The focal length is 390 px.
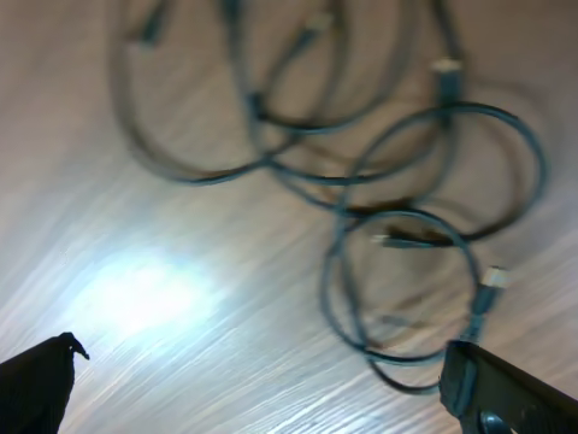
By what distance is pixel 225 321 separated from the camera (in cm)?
34.1

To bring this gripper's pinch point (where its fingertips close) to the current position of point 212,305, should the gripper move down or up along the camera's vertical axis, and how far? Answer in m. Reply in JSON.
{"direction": "down", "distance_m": 0.044}

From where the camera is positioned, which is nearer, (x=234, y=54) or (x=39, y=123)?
(x=234, y=54)

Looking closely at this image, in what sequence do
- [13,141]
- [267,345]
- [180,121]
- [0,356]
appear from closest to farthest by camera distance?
[180,121] → [267,345] → [13,141] → [0,356]

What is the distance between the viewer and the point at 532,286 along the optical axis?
27.9 centimetres

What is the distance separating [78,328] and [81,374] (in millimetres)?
53

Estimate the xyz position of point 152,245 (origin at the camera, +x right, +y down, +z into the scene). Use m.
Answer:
(-0.123, 0.025, 0.344)

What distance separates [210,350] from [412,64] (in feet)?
0.935

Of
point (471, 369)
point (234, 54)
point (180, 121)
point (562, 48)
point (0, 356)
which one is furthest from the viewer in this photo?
point (0, 356)

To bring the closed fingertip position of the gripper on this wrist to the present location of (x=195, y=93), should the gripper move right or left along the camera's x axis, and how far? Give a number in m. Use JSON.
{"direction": "left", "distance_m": 0.069}

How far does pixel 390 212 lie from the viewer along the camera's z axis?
0.291 meters

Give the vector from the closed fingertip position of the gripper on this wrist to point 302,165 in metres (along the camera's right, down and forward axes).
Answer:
(0.017, -0.074, 0.205)

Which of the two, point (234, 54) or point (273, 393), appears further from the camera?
point (273, 393)

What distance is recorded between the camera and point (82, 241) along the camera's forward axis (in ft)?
1.188

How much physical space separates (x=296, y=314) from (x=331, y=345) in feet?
0.124

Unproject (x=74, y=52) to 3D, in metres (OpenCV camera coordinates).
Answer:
(-0.188, -0.144, 0.326)

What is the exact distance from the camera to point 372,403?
32.4 centimetres

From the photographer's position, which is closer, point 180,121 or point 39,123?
point 180,121

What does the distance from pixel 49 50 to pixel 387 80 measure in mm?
291

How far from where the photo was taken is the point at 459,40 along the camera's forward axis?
0.260m

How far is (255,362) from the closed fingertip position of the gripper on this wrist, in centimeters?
26.5

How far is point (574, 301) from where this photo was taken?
0.902 ft

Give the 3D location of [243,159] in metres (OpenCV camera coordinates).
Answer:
(-0.036, -0.045, 0.309)

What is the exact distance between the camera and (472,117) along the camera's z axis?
26.7cm

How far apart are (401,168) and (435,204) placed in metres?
0.035

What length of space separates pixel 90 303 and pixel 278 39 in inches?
11.81

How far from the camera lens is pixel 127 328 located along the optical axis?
1.210 ft
